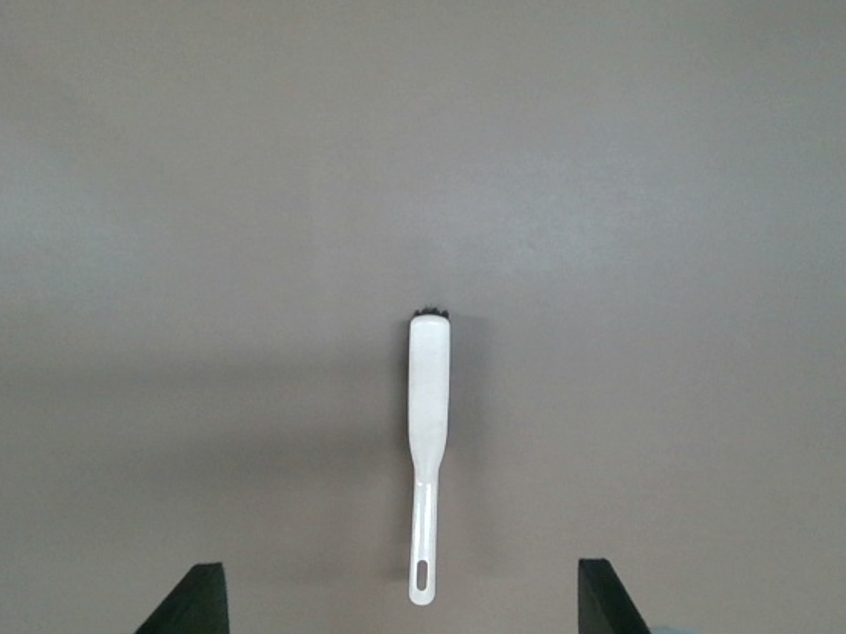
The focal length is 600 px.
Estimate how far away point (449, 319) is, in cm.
61.0
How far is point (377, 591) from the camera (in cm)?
64.9
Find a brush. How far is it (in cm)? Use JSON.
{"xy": [428, 427], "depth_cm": 57.6}
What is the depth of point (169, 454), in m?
0.632
